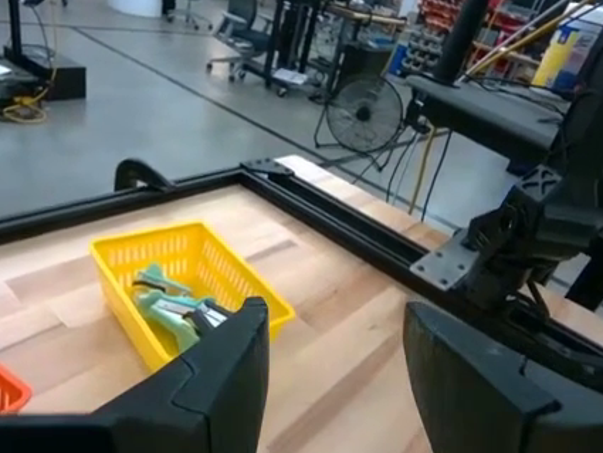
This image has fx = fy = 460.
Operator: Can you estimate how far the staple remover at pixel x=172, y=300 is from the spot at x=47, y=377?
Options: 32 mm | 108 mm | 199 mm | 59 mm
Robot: 108 mm
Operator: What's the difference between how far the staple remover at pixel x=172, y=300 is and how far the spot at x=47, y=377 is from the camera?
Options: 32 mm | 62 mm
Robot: 62 mm
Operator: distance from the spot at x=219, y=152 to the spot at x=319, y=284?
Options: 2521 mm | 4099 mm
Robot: 2521 mm
